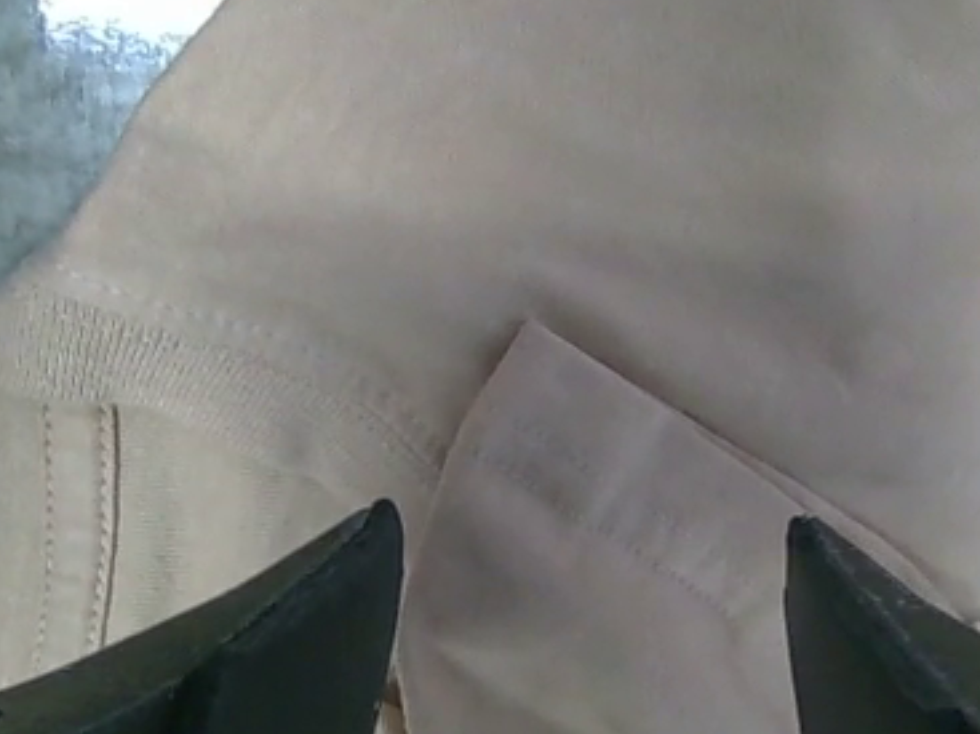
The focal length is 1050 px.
Which side would I find the tan cloth @ (692, 153) on relative to my fingers, left or right?

right

how far ahead along the gripper direction is the tan cloth @ (692, 153)
Give it in cm. Roughly is fine. Number only.

6

